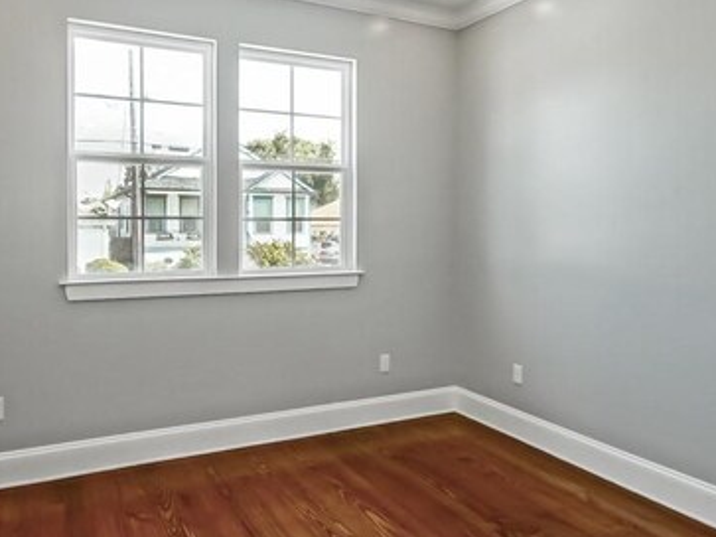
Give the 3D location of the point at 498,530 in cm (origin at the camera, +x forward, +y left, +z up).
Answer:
(265, -58, -108)

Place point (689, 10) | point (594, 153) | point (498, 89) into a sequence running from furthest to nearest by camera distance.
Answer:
1. point (498, 89)
2. point (594, 153)
3. point (689, 10)

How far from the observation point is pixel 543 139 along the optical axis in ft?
11.3

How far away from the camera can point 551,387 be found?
3491 mm

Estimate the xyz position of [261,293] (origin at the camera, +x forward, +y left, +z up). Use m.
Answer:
(3.45, 0.57, -0.13)

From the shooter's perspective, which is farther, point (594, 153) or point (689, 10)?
point (594, 153)

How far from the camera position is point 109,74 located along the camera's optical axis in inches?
118

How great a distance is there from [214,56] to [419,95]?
1398 mm

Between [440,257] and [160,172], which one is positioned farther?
[440,257]

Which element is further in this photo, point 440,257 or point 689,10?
point 440,257

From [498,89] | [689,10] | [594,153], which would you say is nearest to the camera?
[689,10]

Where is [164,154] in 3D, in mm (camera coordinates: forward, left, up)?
(3163, 1061, 626)

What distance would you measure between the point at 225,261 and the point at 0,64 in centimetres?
149

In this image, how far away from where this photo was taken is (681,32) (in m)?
2.68

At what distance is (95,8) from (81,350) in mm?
1734

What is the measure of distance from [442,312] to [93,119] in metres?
2.50

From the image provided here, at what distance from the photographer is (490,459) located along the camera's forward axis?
11.2 feet

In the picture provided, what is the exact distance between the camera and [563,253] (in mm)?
3365

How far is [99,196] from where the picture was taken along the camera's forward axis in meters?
3.03

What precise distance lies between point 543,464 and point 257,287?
1.82m

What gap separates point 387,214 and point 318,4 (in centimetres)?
136

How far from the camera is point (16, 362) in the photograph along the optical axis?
9.32 ft

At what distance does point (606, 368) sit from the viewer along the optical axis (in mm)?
3162
